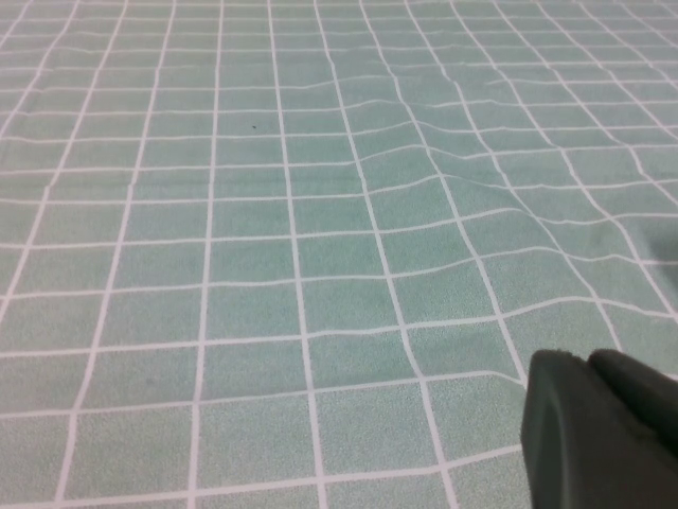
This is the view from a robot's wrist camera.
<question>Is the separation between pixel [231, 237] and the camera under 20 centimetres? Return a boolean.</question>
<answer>false</answer>
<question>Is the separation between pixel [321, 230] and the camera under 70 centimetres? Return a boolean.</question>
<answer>true</answer>
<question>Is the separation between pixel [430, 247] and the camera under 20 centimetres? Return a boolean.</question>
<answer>false</answer>
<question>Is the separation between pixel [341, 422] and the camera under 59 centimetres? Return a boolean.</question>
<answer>true</answer>
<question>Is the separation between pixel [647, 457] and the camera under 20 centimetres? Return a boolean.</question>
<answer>true</answer>
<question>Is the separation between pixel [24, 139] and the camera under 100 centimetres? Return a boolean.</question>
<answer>true</answer>
